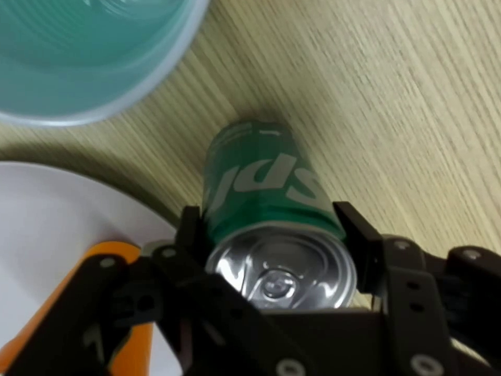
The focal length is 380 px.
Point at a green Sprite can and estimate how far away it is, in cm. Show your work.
Location: (281, 257)
Endpoints: (203, 220), (334, 212)
Size in the image = sqrt((334 - 203)^2 + (220 - 212)^2) = 131 px
Actual size ≈ 4.8 cm
Depth = focal length * actual size / size in the image = 380 * 4.8 / 131 = 13.9 cm
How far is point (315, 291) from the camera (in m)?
0.133
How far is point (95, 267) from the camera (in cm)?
11.3
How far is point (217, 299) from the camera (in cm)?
8.9
